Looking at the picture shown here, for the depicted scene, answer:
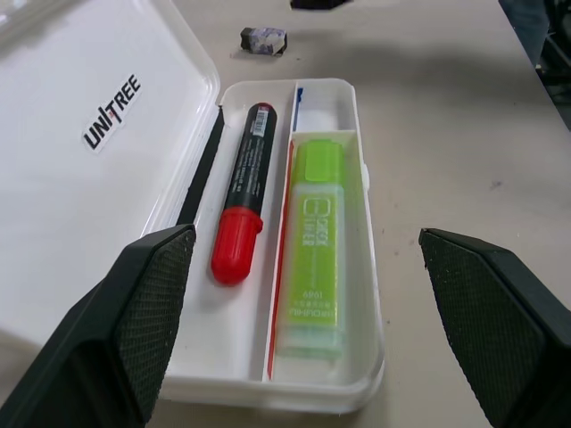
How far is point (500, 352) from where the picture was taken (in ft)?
0.22

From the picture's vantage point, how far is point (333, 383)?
12.3 cm

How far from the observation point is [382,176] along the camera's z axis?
0.20 metres

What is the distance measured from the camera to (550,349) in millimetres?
56

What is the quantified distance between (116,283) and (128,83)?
13.0cm

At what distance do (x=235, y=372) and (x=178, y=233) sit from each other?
0.07 metres

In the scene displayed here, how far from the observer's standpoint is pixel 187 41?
211 millimetres

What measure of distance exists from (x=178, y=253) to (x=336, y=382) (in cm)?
7.5

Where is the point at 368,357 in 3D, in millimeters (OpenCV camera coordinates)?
(30, 51, 125)

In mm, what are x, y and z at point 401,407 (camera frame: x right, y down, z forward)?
(39, 66, 118)

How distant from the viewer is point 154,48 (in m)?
0.19

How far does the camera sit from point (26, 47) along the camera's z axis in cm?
12.1

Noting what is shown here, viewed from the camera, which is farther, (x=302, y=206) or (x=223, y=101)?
(x=223, y=101)

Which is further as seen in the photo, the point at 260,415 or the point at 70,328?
the point at 260,415

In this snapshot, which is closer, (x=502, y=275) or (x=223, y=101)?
(x=502, y=275)

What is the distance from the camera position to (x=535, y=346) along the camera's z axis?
0.193ft

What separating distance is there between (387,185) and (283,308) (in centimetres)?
10.2

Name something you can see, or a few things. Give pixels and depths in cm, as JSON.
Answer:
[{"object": "open white hard-plastic pencil case", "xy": [361, 295], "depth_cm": 14.4}]
